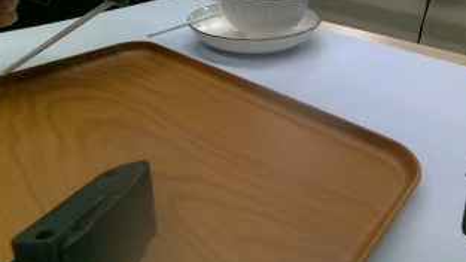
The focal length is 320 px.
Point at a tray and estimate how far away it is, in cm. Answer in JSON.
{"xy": [283, 183], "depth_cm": 22.7}
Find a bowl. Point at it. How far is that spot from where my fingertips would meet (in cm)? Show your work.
Where the fingertips would meet: at (304, 169), depth ≈ 11.2 cm
Bowl: at (262, 15), depth ≈ 38.1 cm
Forward = object depth - fingertip depth = 38.1 - 11.2 = 26.9 cm
Right of the fingertips ≈ -2.8 cm
Down from the fingertips ≈ -16.5 cm
Straight-line distance = √(forward² + right² + down²) = √(26.9² + (-2.8)² + (-16.5)²) = 31.7 cm
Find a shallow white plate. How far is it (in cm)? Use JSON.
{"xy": [265, 42], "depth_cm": 37.9}
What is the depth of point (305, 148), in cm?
25.8
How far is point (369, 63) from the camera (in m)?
0.395
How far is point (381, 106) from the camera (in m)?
0.318
